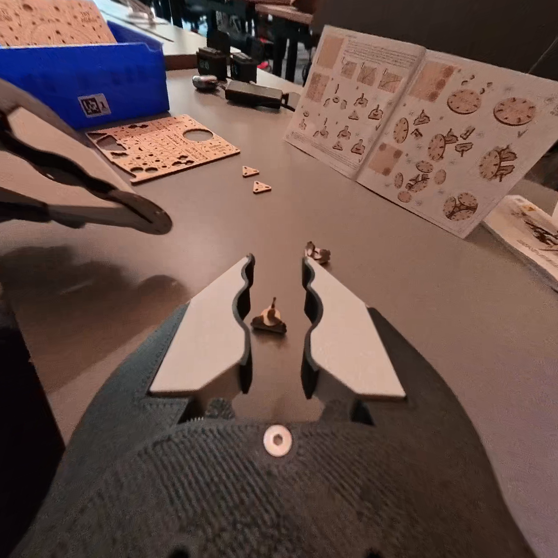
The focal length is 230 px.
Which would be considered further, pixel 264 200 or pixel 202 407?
pixel 264 200

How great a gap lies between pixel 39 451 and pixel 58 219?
6.12 inches

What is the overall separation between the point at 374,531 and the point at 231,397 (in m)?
0.047

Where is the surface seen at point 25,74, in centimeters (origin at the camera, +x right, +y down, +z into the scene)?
(-34.7, -28.0, 32.0)

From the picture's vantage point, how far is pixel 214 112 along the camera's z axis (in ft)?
1.668

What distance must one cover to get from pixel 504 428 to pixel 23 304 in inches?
15.96

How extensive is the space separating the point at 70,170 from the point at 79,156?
0.044ft

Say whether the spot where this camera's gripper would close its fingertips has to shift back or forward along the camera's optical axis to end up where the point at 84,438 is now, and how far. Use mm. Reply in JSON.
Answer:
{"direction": "back", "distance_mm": 99}

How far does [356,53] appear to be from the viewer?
348mm

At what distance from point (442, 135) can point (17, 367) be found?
501mm

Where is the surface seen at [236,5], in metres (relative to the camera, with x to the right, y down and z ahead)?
(-0.343, -2.209, 1.888)

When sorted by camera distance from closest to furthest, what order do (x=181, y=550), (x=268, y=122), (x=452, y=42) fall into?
(x=181, y=550) → (x=452, y=42) → (x=268, y=122)

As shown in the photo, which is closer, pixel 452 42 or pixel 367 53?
pixel 452 42

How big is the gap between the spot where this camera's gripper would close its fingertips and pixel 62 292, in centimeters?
20.8

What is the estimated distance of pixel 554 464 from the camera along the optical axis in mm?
169

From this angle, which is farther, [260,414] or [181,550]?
[260,414]

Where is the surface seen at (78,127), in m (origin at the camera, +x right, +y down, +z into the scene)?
(-0.341, -0.257, 0.398)

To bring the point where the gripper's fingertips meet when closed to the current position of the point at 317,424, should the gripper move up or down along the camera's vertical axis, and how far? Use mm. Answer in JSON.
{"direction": "down", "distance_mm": 47}

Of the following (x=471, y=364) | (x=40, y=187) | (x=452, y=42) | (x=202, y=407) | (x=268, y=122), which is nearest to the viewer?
(x=202, y=407)

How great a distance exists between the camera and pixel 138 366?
0.228ft

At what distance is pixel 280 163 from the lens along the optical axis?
40.0 cm

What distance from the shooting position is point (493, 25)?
26.7 centimetres

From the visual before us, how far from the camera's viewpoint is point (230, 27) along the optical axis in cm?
266.1

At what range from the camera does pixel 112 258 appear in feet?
0.794

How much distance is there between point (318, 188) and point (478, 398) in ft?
1.023

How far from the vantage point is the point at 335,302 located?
9.5cm

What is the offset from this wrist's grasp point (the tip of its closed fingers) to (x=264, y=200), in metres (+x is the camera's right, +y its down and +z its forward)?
(-0.021, -0.097, 0.178)
